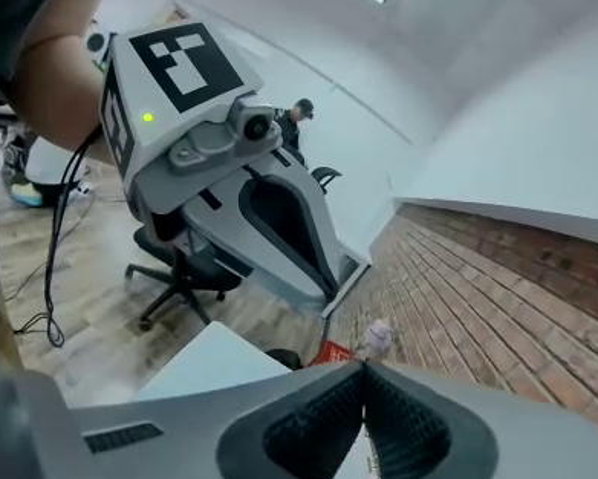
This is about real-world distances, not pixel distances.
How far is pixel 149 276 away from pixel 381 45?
385.3 centimetres

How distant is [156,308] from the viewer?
4.410 feet

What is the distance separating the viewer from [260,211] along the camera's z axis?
17.5 cm

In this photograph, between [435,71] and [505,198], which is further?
[435,71]

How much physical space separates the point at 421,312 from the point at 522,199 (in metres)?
0.64

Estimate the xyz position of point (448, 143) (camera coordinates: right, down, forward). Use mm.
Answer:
(1381, -960, 1818)

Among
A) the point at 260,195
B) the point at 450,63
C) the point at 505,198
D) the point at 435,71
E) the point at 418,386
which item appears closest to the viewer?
the point at 418,386

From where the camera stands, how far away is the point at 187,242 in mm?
198

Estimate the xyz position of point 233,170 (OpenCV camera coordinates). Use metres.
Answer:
(-0.045, -0.046, 0.157)

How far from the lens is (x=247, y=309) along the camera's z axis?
6.416 ft

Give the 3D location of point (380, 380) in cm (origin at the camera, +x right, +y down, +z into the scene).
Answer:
(3.2, 6.2, 8.6)

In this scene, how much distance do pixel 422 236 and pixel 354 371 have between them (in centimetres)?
161.2

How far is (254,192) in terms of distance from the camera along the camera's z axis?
0.546 feet

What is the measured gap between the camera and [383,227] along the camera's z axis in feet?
9.55

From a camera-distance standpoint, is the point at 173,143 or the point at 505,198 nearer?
the point at 173,143

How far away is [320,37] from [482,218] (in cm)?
351.1

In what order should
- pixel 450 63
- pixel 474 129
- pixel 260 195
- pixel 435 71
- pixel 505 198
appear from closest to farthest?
pixel 260 195
pixel 505 198
pixel 474 129
pixel 450 63
pixel 435 71

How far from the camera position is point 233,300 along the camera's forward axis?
1.96 metres

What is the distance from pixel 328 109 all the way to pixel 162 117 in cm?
335.7

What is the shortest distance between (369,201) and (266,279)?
9.873 ft

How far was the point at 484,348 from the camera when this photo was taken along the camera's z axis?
47.2 cm

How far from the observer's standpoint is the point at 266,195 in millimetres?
174

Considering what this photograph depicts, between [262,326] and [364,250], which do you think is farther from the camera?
[364,250]
